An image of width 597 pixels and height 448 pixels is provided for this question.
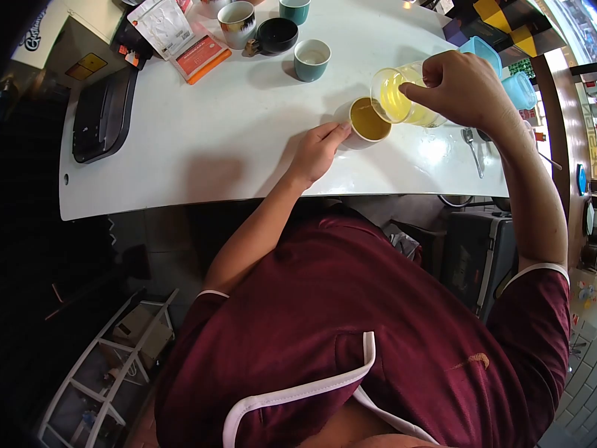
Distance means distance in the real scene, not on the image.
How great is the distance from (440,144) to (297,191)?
0.378 metres

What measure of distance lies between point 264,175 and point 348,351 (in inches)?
14.12

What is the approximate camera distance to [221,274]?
1.090 ft

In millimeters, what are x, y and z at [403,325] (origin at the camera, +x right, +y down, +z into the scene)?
(94, 92, 178)

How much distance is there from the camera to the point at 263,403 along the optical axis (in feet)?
0.380

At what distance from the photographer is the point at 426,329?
0.169 m

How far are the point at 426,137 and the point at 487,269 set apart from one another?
64.0 centimetres

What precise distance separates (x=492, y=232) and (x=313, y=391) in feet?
2.976

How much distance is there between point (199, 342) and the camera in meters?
0.202

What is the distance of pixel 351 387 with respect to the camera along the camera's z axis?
0.127 meters

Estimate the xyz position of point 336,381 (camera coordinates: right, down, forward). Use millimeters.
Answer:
(23, 106, 127)

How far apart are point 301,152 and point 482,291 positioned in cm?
90.6

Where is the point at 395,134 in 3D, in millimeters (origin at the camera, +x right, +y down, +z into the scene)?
(203, -194, 433)

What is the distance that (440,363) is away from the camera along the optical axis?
137 millimetres

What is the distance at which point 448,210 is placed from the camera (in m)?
1.427

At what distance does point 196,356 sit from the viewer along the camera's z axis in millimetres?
185

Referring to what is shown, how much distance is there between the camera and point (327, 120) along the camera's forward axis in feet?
1.402
